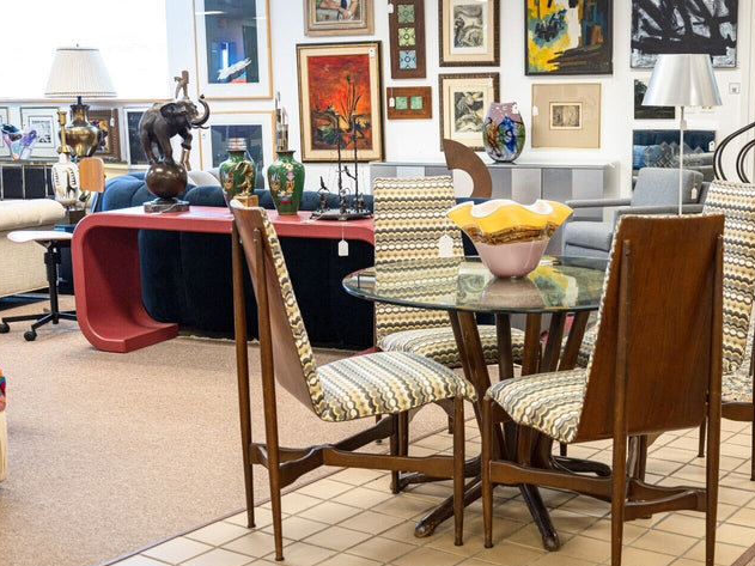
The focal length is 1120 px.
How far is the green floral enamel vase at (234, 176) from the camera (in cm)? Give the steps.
Opposite edges: (229, 139), (247, 195)
Real span ≈ 31.1 cm
Span in pixels = √((247 − 229)² + (195 − 139)²) = 59 px
Distance from the camera = focal length × real span / span in pixels = 1120 × 31.1 / 59 = 590.4 cm
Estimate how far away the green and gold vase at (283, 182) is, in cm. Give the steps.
Opposite edges: (285, 150), (285, 215)
Real span ≈ 33.9 cm
Span in pixels = 215 − 150 = 65 px
Distance from the camera = focal length × real span / span in pixels = 1120 × 33.9 / 65 = 584.1 cm
